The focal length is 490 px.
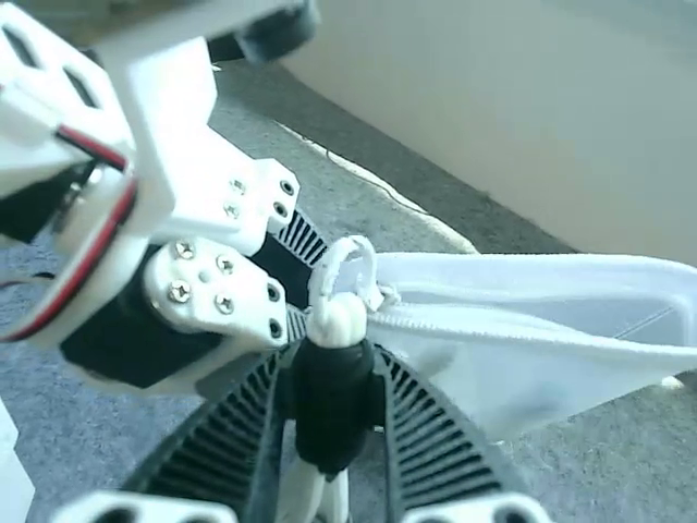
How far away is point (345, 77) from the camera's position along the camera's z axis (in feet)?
2.26

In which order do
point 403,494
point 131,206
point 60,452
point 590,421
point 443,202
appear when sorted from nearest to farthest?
point 403,494 < point 131,206 < point 60,452 < point 590,421 < point 443,202

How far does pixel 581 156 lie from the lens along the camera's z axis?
0.48 metres

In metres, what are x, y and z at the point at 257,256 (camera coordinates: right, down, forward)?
(-0.034, -0.002, 0.161)

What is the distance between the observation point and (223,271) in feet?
0.43

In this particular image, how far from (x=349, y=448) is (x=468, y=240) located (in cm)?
40.3

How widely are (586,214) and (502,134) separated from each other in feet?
0.40

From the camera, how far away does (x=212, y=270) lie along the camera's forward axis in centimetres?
13.0

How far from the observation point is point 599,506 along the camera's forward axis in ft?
1.00

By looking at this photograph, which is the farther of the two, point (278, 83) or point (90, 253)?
point (278, 83)

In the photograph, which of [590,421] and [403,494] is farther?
[590,421]

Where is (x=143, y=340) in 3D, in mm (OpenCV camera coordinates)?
(-56, 20, 127)

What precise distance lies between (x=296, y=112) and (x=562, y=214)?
1.191 feet

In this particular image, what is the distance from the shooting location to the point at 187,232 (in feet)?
0.42

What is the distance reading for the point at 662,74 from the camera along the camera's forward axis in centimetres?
40.9

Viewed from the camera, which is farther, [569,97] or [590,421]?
[569,97]

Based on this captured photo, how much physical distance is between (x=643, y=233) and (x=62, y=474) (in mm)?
491

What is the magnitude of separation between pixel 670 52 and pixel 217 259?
1.411ft

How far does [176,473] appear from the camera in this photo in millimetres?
80

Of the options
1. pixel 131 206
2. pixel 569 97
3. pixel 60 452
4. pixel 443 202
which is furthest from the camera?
pixel 443 202

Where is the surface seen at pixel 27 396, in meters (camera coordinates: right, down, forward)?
(-0.199, 0.080, 0.294)

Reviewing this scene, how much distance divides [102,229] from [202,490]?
65mm

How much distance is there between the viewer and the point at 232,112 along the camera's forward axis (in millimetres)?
627
